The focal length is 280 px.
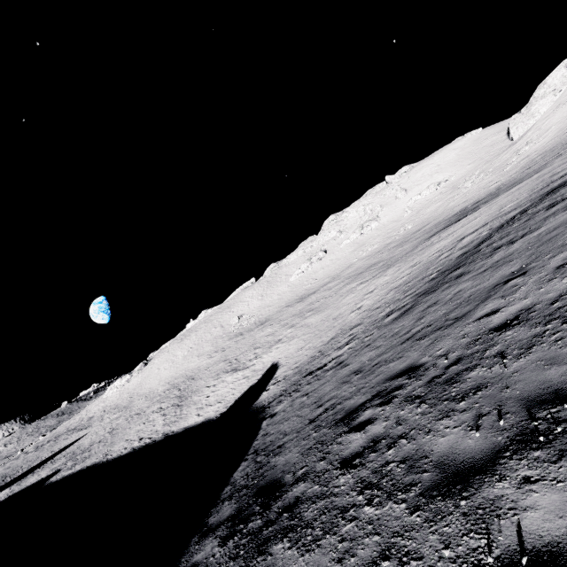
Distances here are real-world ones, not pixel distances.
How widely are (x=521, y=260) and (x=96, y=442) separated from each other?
57.6m

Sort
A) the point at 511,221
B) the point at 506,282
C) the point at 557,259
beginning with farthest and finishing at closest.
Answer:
the point at 511,221, the point at 506,282, the point at 557,259

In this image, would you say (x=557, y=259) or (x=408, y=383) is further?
(x=557, y=259)

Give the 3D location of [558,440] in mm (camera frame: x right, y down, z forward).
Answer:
(2701, 1544, 2783)

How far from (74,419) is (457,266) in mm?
98120

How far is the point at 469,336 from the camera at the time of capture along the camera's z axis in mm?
6434

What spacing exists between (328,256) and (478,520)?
73393mm

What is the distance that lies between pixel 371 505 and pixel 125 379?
3497 inches

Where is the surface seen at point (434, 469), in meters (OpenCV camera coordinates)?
(1.86, 2.30, 3.50)

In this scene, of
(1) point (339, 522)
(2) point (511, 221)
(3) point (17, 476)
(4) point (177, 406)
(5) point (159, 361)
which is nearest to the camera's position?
(1) point (339, 522)

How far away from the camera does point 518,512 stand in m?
2.43

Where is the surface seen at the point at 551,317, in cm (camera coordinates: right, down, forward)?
(467, 59, 494)

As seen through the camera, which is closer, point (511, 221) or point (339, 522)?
point (339, 522)

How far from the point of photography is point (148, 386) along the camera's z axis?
6381 cm

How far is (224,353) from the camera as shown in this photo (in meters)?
53.0

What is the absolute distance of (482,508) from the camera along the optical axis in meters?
2.65

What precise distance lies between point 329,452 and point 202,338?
6873 centimetres

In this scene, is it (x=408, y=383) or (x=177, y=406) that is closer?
(x=408, y=383)

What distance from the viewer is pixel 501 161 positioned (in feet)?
162

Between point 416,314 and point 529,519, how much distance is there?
10.5m

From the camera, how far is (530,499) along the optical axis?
247 cm

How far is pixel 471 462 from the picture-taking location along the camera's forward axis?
3.23m

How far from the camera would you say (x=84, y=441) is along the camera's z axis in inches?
1989
